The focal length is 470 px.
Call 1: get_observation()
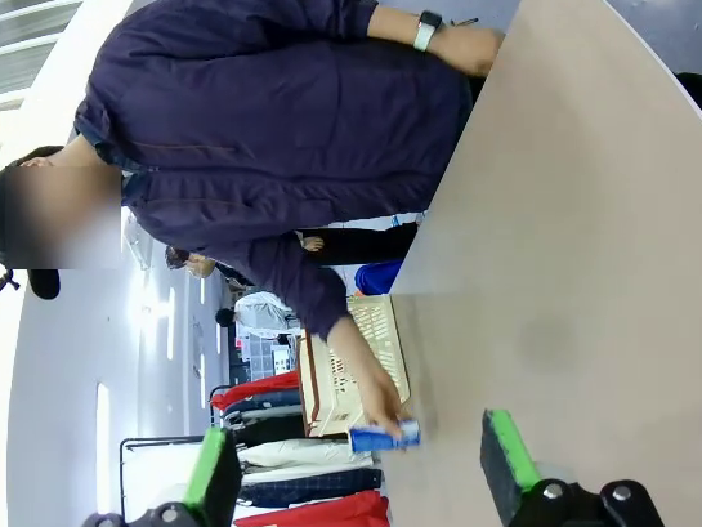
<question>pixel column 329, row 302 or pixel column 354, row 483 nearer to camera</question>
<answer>Pixel column 329, row 302 is closer to the camera.</answer>
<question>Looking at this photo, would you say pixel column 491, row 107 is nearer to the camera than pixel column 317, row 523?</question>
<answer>Yes</answer>
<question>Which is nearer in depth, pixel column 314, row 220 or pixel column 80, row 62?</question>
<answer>Pixel column 314, row 220.</answer>
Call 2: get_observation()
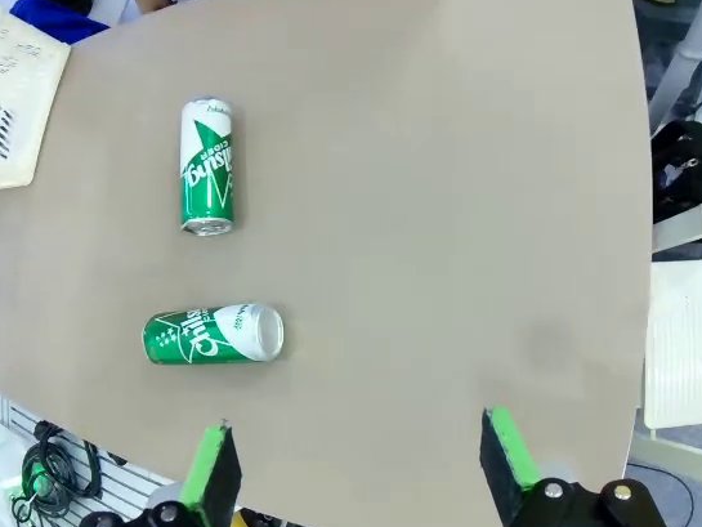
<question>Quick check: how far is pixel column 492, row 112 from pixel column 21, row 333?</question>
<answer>Close to 699 mm.</answer>
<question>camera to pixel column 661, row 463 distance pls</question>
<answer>Pixel column 661, row 463 sits about 620 mm away.</answer>
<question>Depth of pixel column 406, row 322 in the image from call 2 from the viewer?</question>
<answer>It's roughly 382 mm from the lens.</answer>
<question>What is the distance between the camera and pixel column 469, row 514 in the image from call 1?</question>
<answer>Approximately 670 mm.</answer>
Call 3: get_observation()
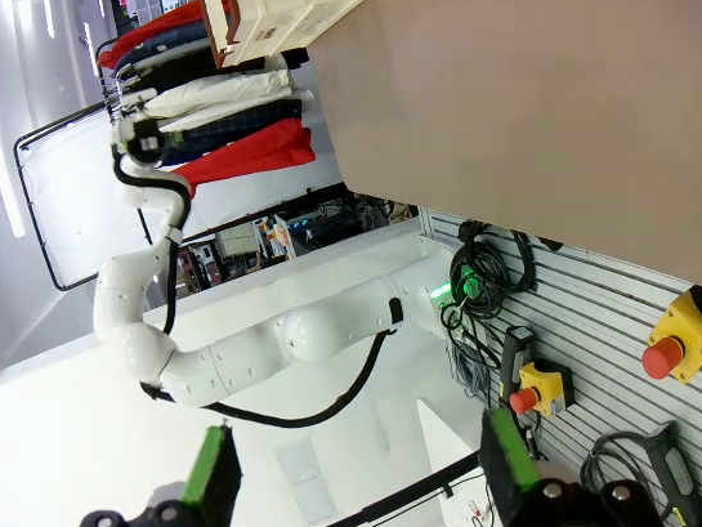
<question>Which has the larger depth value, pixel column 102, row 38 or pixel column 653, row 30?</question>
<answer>Pixel column 102, row 38 is further away.</answer>
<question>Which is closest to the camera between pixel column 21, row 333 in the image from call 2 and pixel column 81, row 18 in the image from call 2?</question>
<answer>Pixel column 21, row 333 in the image from call 2 is nearer the lens.</answer>
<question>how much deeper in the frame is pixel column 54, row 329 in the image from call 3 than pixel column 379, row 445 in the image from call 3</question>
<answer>809 mm farther.</answer>
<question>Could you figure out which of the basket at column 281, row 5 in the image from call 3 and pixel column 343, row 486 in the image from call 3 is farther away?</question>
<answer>The more distant is pixel column 343, row 486 in the image from call 3.</answer>
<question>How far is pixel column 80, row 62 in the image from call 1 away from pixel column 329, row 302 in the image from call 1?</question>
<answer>I'd say 3460 mm.</answer>
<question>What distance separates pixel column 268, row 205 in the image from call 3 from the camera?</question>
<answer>Around 2850 mm.</answer>
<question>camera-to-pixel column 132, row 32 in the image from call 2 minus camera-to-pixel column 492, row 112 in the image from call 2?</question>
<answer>Roughly 190 mm farther from the camera.</answer>
